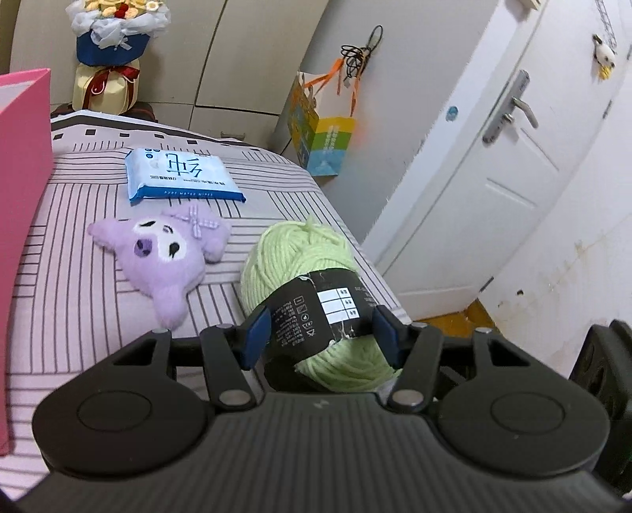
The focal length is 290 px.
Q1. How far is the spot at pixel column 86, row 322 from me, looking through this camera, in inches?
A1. 5.7

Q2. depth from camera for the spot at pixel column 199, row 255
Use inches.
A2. 7.9

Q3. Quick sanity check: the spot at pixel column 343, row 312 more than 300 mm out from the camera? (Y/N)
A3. N

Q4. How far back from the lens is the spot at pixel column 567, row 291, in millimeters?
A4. 986

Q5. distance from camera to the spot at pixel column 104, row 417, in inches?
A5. 1.7

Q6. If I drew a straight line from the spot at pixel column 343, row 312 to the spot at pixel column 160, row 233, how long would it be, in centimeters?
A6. 14.0

